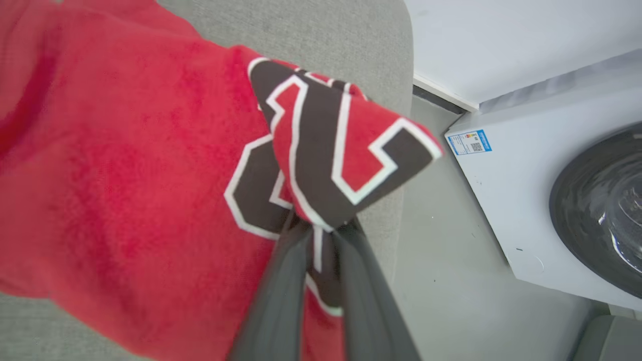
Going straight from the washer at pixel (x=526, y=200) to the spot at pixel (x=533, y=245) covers 22.1 cm.
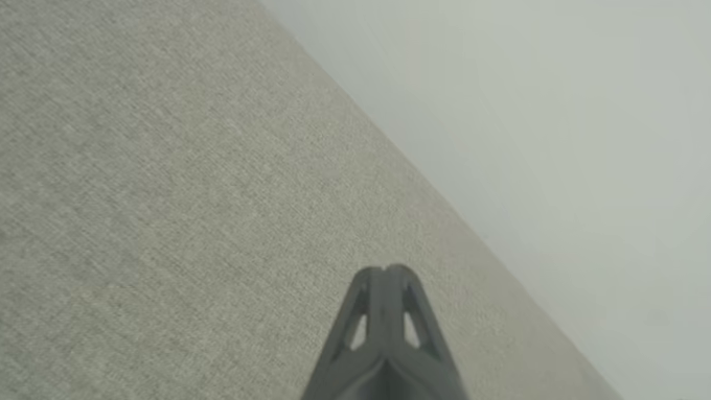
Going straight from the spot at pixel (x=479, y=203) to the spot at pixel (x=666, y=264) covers 27.8 cm.
